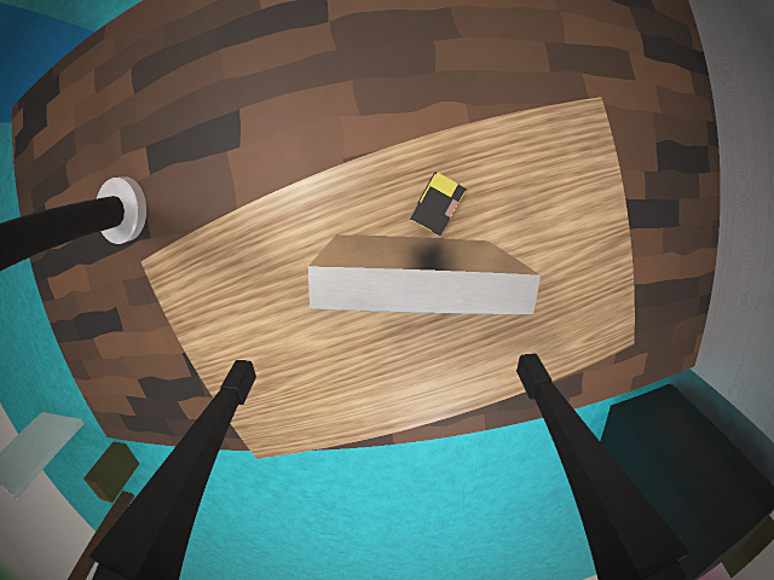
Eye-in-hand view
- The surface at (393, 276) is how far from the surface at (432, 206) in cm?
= 13.1
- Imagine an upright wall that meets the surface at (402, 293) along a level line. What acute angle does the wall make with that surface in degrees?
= 90
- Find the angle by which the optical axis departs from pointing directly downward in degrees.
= 19
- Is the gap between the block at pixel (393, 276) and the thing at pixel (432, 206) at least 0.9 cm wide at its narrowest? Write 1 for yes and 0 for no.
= 0
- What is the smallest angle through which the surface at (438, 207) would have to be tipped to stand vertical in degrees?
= 90
